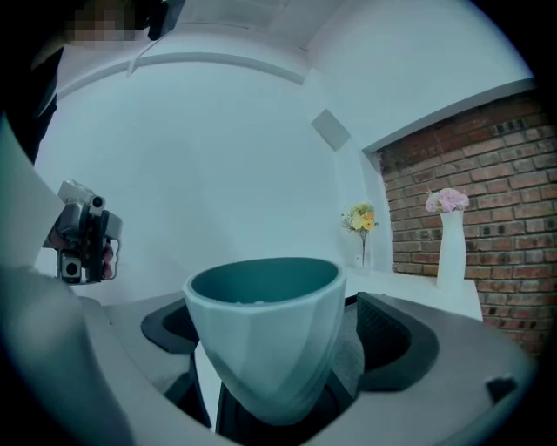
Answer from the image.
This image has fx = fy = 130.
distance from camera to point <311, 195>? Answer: About 0.618 m.
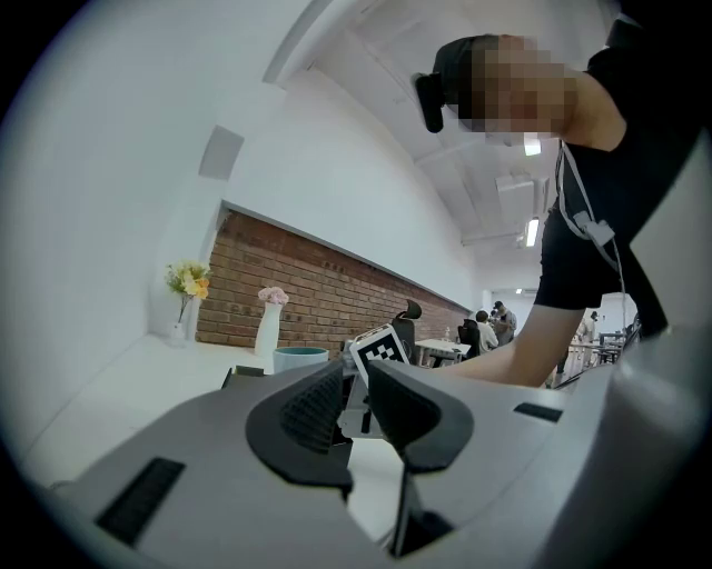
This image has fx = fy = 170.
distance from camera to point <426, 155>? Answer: About 1.797 m.
